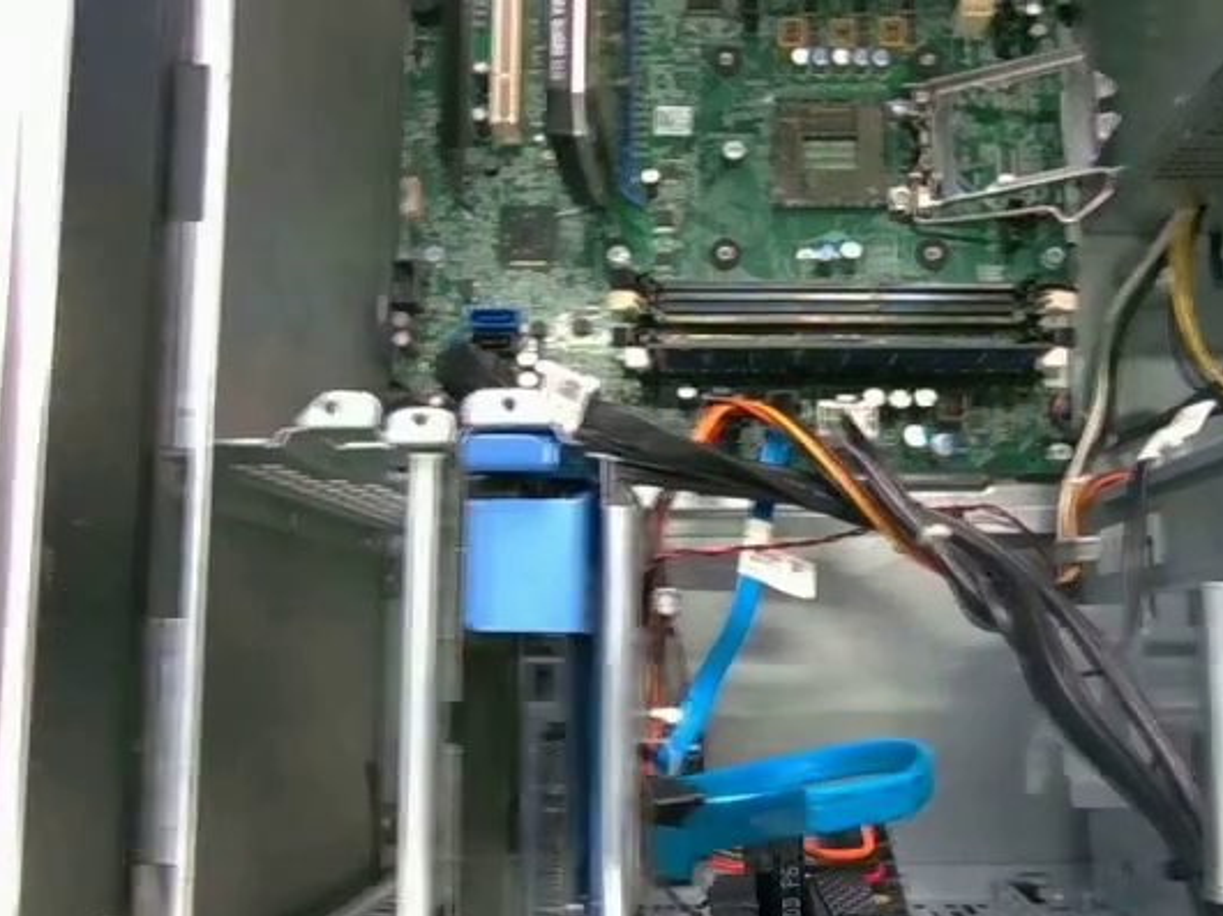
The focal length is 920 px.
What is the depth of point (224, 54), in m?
0.179
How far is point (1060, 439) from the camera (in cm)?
32.6
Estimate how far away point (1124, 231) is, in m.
0.340
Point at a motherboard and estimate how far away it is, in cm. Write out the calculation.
Pixel: (801, 206)
Edges: (403, 204), (1069, 240)
Apparent span = sqrt((1069 - 403)**2 + (240 - 204)**2) = 667 px
True span ~ 24.1 cm
Depth = focal length * true span / apparent span = 920 * 24.1 / 667 = 33.2 cm
